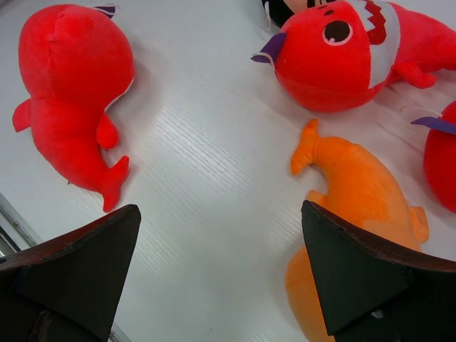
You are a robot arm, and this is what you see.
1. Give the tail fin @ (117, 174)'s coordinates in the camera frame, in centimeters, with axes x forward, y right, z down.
(32.1, -12.8, 0.1)
